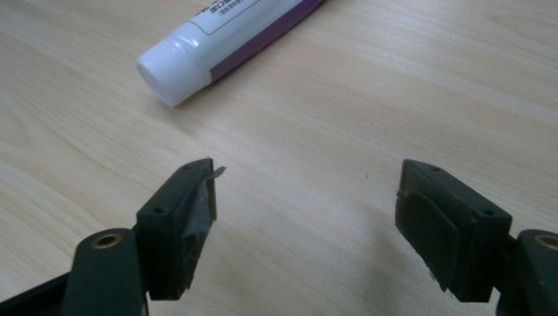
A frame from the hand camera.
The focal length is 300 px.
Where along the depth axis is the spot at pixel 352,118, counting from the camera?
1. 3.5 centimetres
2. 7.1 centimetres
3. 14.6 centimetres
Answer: 3
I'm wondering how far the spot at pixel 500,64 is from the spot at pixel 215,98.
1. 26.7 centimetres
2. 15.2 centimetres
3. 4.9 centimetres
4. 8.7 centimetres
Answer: 2
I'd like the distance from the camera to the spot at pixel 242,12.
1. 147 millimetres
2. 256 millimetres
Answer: 1
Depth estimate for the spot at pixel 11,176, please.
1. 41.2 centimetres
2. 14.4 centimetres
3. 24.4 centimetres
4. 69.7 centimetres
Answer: 2
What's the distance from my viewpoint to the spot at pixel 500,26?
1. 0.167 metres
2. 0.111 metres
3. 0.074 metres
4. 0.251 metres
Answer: 1
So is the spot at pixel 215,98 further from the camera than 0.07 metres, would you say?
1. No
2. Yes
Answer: 2
